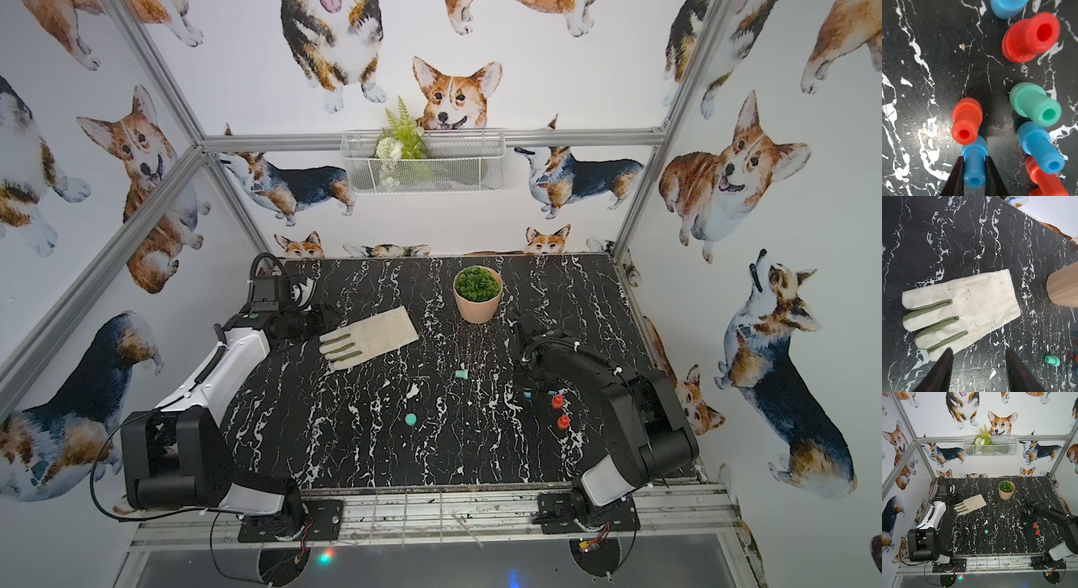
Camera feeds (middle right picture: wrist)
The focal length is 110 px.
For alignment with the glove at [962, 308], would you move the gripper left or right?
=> left
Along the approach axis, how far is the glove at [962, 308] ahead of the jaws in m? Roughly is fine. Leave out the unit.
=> 0.13
